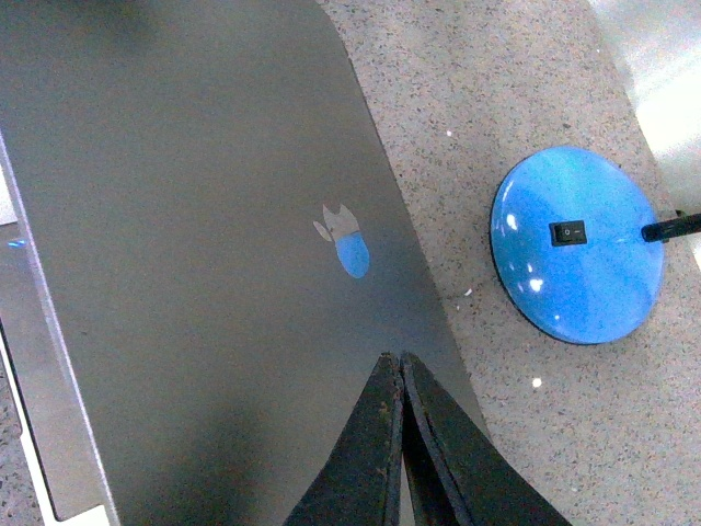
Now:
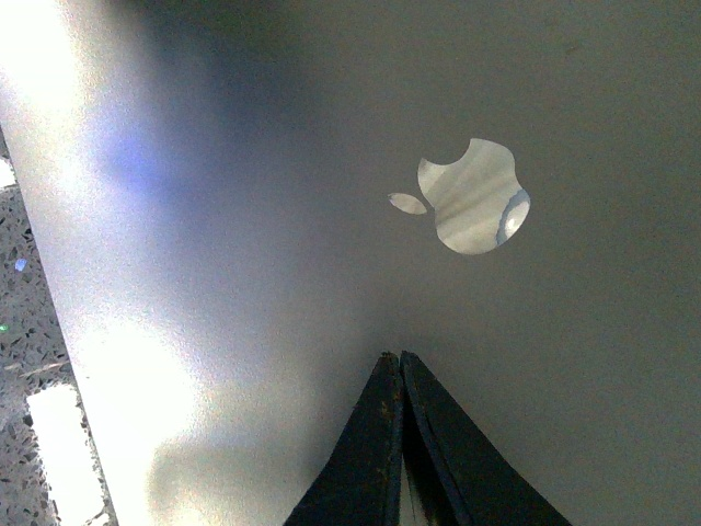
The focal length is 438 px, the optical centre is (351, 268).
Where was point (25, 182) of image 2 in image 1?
out of view
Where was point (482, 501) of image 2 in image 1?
on the gripper
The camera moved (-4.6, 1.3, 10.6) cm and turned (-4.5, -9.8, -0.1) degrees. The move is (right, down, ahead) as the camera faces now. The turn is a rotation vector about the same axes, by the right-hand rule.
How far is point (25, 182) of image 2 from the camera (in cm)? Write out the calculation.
Match in image 1: out of view, so can't triangulate
Estimated depth ≈ 10.6 cm
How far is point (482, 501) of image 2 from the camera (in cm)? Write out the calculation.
Match in image 1: it moves with the camera, so can't triangulate
Estimated depth ≈ 6.0 cm
